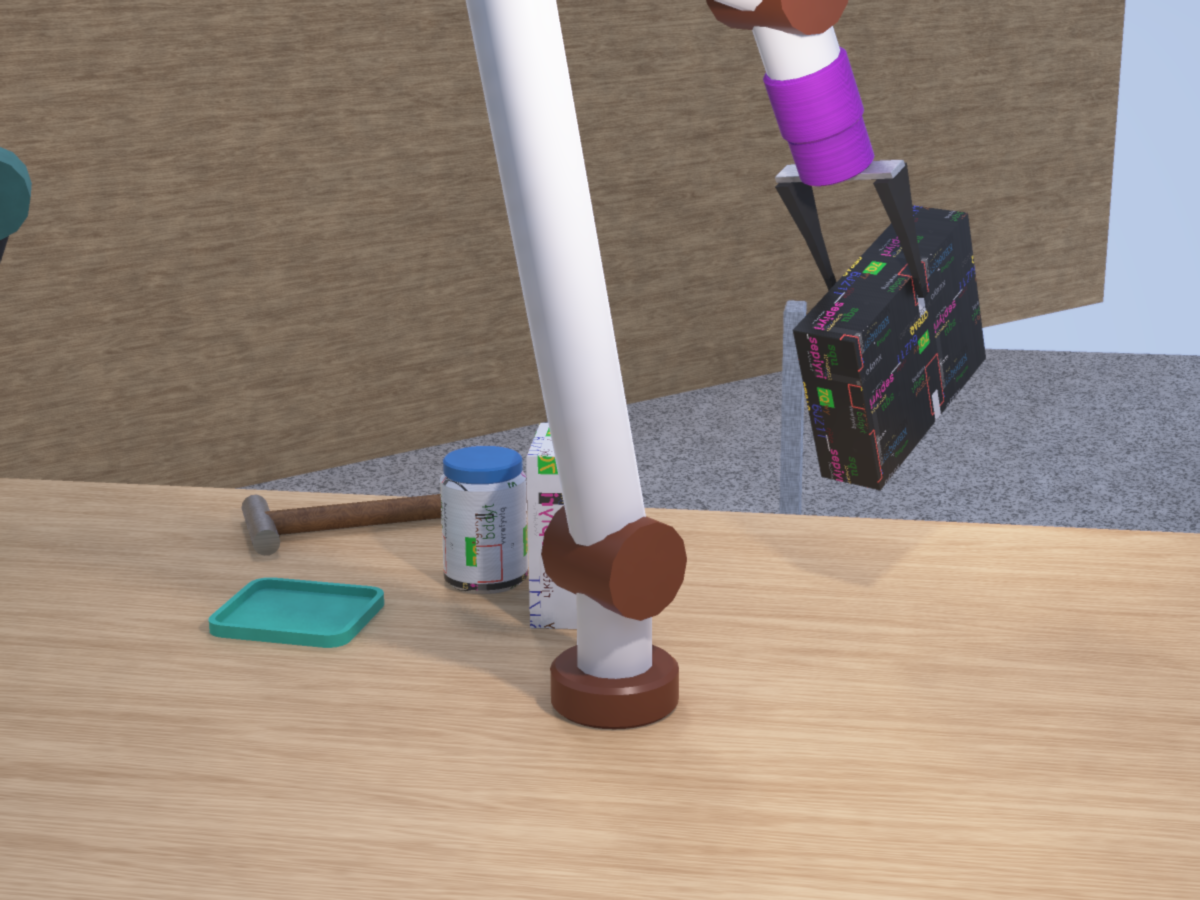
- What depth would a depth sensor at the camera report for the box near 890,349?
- 1.54 m
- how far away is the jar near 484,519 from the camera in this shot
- 1.69 m
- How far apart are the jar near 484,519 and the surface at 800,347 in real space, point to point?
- 0.35 m
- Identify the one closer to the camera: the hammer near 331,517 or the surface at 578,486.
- the surface at 578,486
